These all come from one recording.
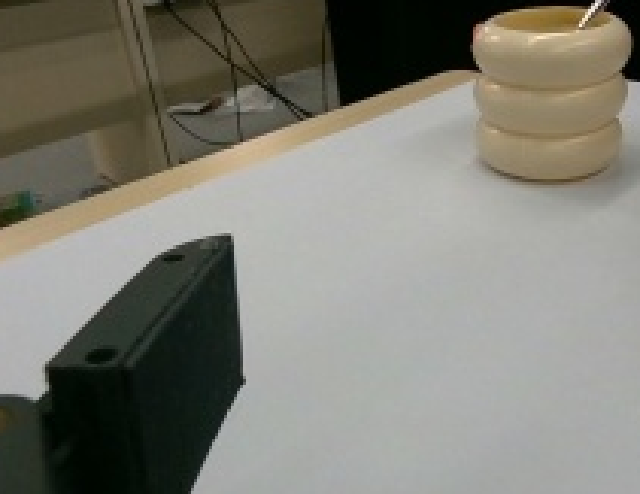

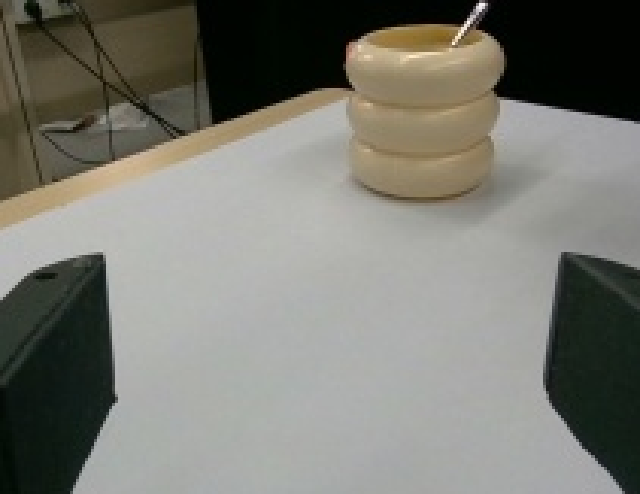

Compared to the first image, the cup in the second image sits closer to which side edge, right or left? Left.
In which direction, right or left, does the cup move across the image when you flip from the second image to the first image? Right.
